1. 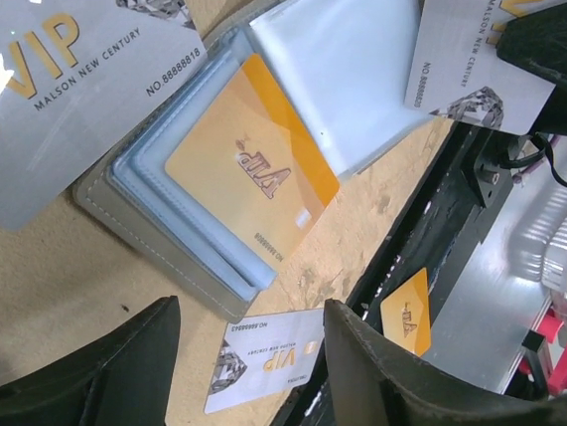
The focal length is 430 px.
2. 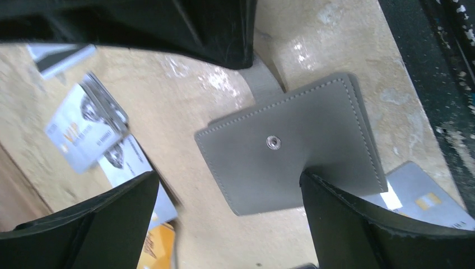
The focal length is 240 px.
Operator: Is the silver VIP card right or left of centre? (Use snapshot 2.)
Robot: left
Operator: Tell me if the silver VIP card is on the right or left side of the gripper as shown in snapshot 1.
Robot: left
